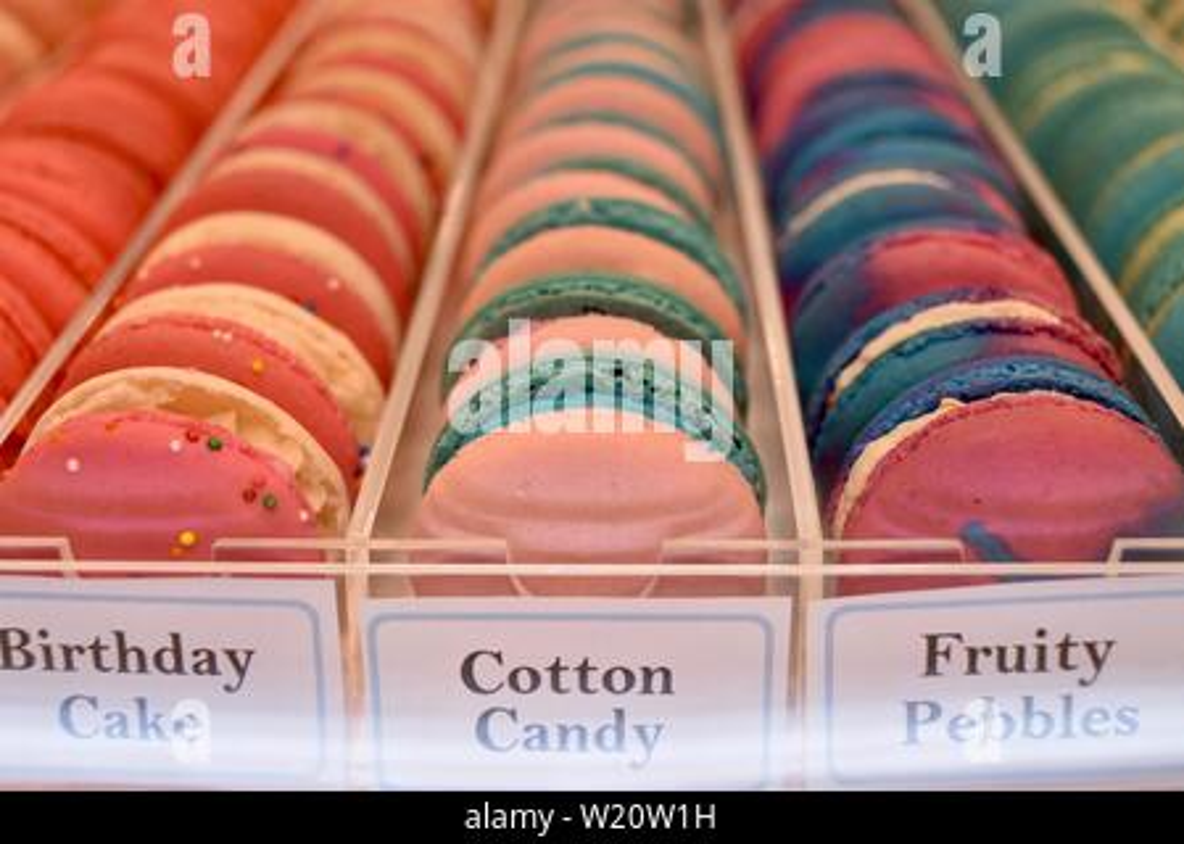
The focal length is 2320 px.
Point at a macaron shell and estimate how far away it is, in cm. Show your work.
Location: (584, 510)
Edge pixels: (420, 507), (760, 515)
Size in pixels = sqrt((760 - 420)^2 + (515 - 507)^2) = 340 px
Actual size ≈ 4.7 cm
Depth = focal length * actual size / size in pixels = 2320 * 4.7 / 340 = 32.1 cm
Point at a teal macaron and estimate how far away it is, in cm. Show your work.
Location: (599, 394)
Edge pixels: (454, 410), (742, 428)
Size in pixels = sqrt((742 - 454)^2 + (428 - 410)^2) = 289 px
Actual size ≈ 4.2 cm
Depth = focal length * actual size / size in pixels = 2320 * 4.2 / 289 = 33.7 cm
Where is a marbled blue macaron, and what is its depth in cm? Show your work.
Location: (874, 217)
Edge pixels: (779, 243), (982, 185)
Size in pixels = sqrt((982 - 779)^2 + (243 - 185)^2) = 211 px
Actual size ≈ 3.7 cm
Depth = focal length * actual size / size in pixels = 2320 * 3.7 / 211 = 40.7 cm
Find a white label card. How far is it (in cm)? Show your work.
Location: (576, 694)
Edge pixels: (370, 694), (787, 689)
Size in pixels = sqrt((787 - 370)^2 + (694 - 689)^2) = 417 px
Actual size ≈ 5.4 cm
Depth = focal length * actual size / size in pixels = 2320 * 5.4 / 417 = 30.0 cm
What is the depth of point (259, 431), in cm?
34.4
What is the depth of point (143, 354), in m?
0.35
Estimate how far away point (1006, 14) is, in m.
0.49
